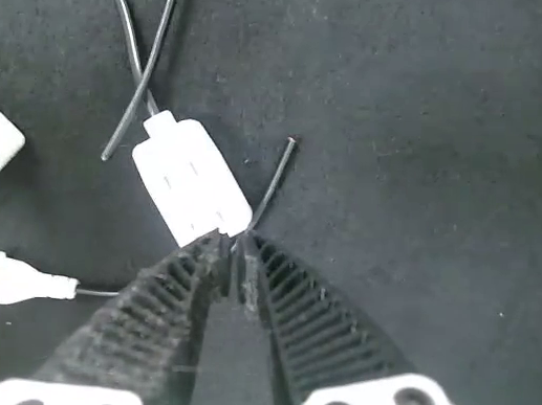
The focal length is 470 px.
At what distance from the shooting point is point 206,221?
190 mm

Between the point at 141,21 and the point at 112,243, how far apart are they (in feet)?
0.31

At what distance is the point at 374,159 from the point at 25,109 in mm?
148

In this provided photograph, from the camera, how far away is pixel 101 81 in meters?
0.20

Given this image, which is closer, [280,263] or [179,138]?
[280,263]

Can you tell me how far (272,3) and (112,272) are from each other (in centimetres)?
13.3

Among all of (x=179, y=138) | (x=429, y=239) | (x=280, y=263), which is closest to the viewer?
(x=280, y=263)

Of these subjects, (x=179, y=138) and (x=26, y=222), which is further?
(x=26, y=222)

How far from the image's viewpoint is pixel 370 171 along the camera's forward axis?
0.20 meters

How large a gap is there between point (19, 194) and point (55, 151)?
25mm

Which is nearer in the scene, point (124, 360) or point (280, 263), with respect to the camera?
point (124, 360)

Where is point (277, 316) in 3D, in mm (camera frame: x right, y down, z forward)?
(1, 24, 100)

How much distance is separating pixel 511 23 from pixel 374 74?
0.182 feet

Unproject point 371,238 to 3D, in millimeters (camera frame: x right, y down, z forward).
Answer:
(43, 15, 205)

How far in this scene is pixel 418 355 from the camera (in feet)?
0.70

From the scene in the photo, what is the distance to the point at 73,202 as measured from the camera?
0.21 meters

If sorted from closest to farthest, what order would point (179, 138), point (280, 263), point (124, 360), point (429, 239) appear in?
point (124, 360) < point (280, 263) < point (179, 138) < point (429, 239)

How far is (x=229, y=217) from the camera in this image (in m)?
0.19

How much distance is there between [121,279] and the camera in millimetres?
212

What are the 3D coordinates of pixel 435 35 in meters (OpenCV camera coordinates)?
(0.065, -0.067, 0.188)

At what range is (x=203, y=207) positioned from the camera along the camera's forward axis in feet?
0.62

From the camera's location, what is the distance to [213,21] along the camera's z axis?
18.9 cm

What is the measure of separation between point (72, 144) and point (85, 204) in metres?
0.03
